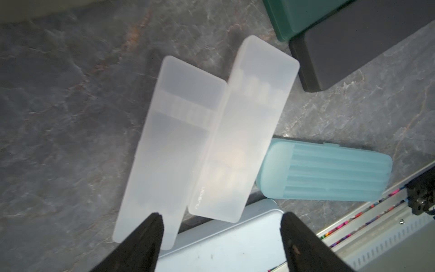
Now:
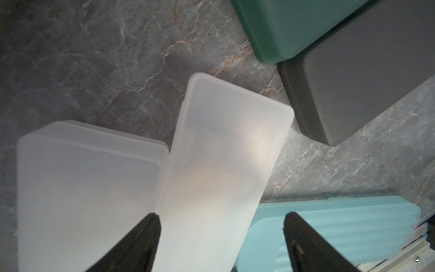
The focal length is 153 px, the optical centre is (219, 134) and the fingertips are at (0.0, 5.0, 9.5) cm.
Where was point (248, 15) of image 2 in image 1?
[274, 11]
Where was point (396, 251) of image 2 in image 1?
[378, 198]
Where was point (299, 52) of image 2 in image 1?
[302, 29]
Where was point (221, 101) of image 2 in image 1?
[260, 56]
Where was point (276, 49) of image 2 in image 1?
[290, 27]
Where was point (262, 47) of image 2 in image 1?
[281, 28]
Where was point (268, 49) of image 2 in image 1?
[284, 28]
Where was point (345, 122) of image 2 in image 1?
[331, 71]
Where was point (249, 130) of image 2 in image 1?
[272, 77]
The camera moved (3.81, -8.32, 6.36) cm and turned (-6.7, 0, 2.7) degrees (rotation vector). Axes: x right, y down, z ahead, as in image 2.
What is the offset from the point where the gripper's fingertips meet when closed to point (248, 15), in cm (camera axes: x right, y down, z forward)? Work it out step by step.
Same point in image 1: (274, 11)
Lens distortion: small, but non-square pixels can throw off triangulation
Depth ≈ 8.7 cm
Right of the camera ≈ 1.7 cm
Down from the camera ≈ -6.4 cm
Offset = (right, down, depth) − fingertips = (1.7, -6.4, 8.7) − (0.0, 5.0, 9.5) = (1.7, -11.4, -0.8) cm
Between the fingers? no
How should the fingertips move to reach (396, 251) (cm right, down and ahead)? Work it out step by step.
Same point in image 1: (378, 198)
Lens distortion: small
With the camera's turn undone = (378, 198) rotated by (6.7, 0, -2.7) degrees = (374, 171)
Shift in y = 171 − 251 = -80 px
Pixels from centre = 171 − 134 = 37 px
Depth = (focal length × move down − pixels from centre × move ahead) / shift = (153 × (-8.32) − 37 × 6.36) / (-80) = (-1272.96 − 235.32) / (-80) = -1508.28 / (-80) = 18.9 cm
Right of the camera ≈ 22.0 cm
Down from the camera ≈ 13.6 cm
Offset = (right, down, depth) − fingertips = (22.0, 13.6, 18.9) − (0.0, 5.0, 9.5) = (22.0, 8.6, 9.4) cm
Between the fingers? no
